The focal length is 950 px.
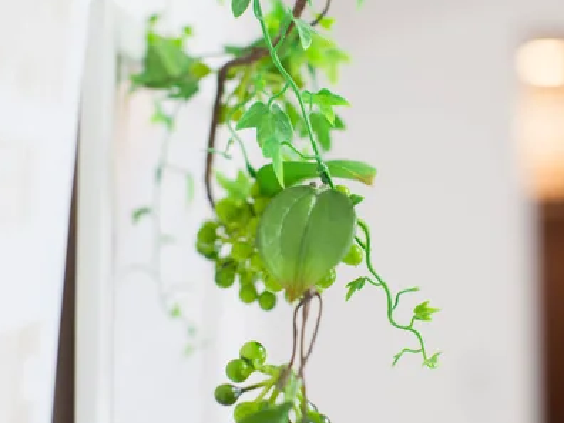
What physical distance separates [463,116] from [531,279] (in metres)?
0.47

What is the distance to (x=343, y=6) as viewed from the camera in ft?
7.58

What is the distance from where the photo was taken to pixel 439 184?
2.38m

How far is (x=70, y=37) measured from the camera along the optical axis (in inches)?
31.3

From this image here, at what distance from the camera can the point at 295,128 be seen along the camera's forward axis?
2.65ft

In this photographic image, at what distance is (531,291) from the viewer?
2.43m

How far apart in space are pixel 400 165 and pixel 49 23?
67.0 inches

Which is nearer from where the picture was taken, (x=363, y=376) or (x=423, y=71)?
(x=363, y=376)

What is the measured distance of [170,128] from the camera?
0.97 m

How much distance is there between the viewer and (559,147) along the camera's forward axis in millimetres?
4683

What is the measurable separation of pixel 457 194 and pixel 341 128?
1681 mm

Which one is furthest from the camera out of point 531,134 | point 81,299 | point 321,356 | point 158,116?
point 531,134

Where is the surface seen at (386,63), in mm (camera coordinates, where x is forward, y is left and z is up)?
(2368, -262, 371)

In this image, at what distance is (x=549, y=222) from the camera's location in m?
5.04

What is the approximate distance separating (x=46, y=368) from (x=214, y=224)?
0.18m

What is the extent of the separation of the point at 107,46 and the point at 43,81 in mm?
85

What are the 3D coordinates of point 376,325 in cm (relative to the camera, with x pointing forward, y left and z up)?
(159, -16, -19)

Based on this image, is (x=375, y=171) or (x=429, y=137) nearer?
(x=375, y=171)

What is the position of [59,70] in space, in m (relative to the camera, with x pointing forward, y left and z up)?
(0.77, 0.18, 0.11)

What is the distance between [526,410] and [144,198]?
174 cm

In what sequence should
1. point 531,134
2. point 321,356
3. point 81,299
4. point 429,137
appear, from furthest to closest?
point 531,134
point 429,137
point 321,356
point 81,299

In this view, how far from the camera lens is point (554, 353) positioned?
507 centimetres

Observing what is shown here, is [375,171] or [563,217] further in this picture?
[563,217]
